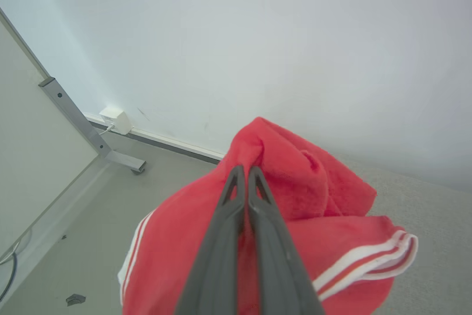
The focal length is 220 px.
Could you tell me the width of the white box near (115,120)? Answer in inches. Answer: It measures about 4.7in.
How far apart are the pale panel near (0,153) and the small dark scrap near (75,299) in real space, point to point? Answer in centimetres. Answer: ~43.8cm
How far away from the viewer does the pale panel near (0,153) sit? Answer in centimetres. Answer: 52.9cm, roughly.
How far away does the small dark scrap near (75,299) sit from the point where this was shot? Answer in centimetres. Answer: It's about 56.4cm away.
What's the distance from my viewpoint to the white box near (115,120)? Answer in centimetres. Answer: Maybe 81.3cm.
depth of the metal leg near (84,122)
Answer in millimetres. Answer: Approximately 699mm.
